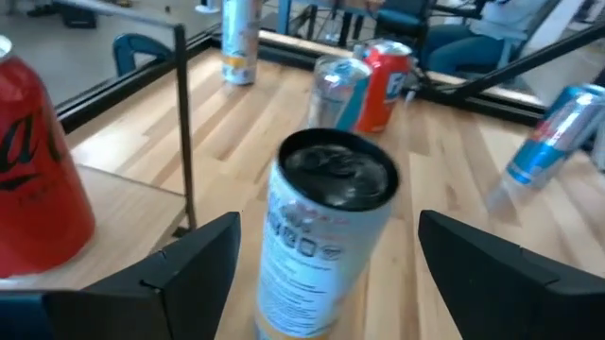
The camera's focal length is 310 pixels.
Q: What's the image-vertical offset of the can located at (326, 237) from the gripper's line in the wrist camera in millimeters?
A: Down by 9 millimetres.
